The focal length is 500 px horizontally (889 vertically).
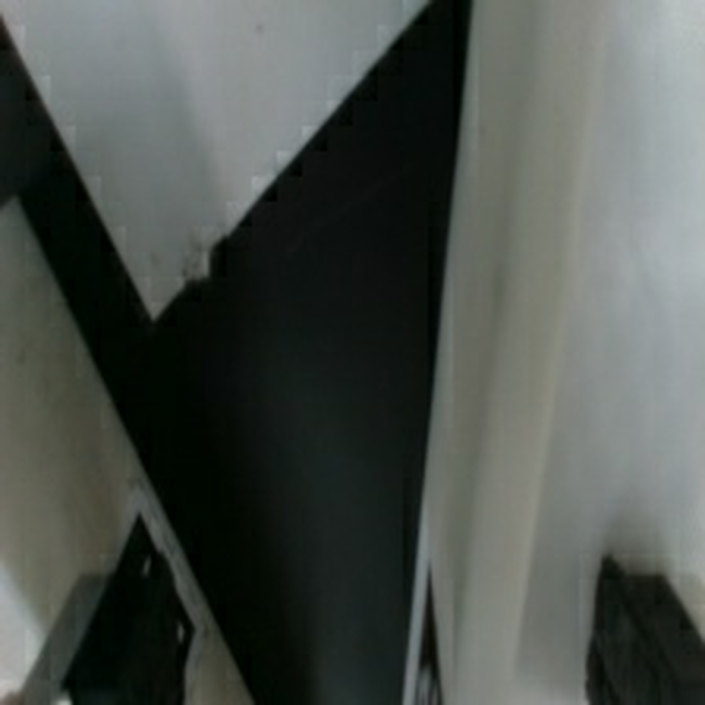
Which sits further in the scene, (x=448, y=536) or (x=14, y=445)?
(x=448, y=536)

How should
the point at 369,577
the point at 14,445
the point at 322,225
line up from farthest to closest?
the point at 369,577
the point at 322,225
the point at 14,445

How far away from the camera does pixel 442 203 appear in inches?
3.45

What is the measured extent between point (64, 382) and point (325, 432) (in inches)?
1.83

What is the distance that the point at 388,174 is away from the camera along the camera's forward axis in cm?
8.7

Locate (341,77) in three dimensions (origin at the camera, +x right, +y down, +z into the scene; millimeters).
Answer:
(-3, -25, 83)

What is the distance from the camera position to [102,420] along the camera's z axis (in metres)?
0.085

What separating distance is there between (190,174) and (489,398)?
0.187 feet

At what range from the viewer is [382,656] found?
11.7 cm

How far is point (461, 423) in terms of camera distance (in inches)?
3.35

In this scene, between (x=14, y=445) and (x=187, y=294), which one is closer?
(x=14, y=445)

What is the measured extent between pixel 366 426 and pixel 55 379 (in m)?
0.054

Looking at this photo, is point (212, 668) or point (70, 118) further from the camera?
point (212, 668)

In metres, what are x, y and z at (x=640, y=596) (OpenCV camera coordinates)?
(0.044, 0.022, 0.078)

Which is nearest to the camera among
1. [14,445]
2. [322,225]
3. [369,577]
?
[14,445]

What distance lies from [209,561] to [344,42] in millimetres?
71

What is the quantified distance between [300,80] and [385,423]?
0.134 ft

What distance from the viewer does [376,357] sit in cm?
9.7

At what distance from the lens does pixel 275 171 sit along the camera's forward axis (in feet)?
0.289

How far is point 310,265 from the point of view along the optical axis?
92 millimetres

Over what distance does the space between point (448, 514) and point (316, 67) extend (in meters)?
0.050

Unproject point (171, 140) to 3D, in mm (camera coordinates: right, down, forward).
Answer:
(-33, -20, 88)

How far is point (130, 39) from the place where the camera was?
84mm
